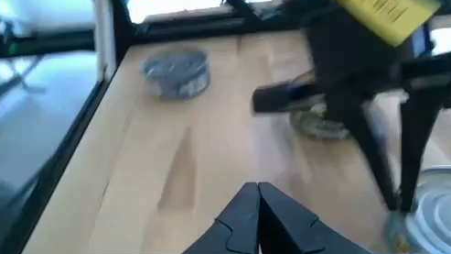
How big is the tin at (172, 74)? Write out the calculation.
Real size ≈ 7.8 cm
Endpoints: (144, 74), (209, 74)
Apparent size = 209 - 144 = 65 px
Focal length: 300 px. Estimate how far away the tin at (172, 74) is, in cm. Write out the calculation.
Depth = focal length × real size / apparent size = 300 × 7.8 / 65 = 36.0 cm
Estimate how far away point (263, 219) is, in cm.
8.5
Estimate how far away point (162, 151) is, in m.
0.30
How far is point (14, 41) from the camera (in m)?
0.55
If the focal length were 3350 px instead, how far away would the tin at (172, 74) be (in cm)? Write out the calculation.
Depth = focal length × real size / apparent size = 3350 × 7.8 / 65 = 402.0 cm
